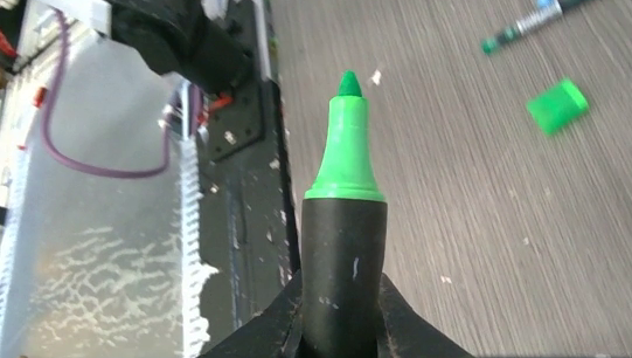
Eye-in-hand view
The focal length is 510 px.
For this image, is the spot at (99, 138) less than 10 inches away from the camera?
nope
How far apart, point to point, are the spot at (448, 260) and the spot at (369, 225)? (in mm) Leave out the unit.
259
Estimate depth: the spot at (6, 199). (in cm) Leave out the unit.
79.7
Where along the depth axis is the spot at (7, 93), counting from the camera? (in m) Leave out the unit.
0.971
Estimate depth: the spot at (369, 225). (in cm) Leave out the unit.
9.3
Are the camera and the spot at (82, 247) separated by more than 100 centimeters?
nope
